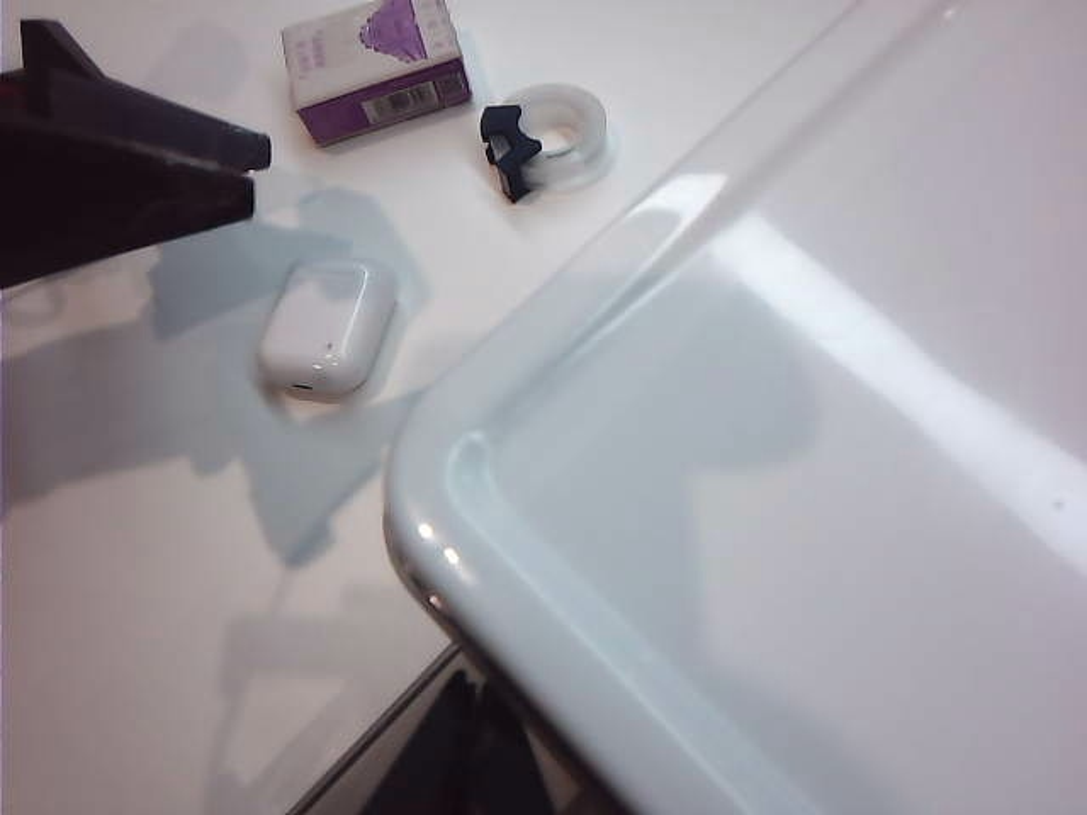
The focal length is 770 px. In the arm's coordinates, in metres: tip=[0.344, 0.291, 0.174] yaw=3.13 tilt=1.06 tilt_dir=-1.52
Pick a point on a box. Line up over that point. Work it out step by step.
Box: pixel (371, 67)
Going straight down, the gripper lands at: (575, 777)
Offset right in the picture ~ -0.086 m
Offset up in the picture ~ 0.264 m
Picture right, in the arm's axes = (cos(yaw), sin(yaw)) = (cos(3.13), sin(3.13)) = (-1.000, 0.012)
Picture up, in the arm's axes = (-sin(yaw), cos(yaw)) = (-0.012, -1.000)
Move = offset right * picture right + offset up * picture up = -0.086 * (-1.000, 0.012) + 0.264 * (-0.012, -1.000) = (0.083, -0.265) m
New position = tip + move = (0.344, 0.291) + (0.083, -0.265) = (0.427, 0.026) m
Distance to move = sqrt(0.083**2 + (-0.265)**2) = 0.278 m
Lined up before the move (within 0.02 m)? 0.278 >= 0.02, so no
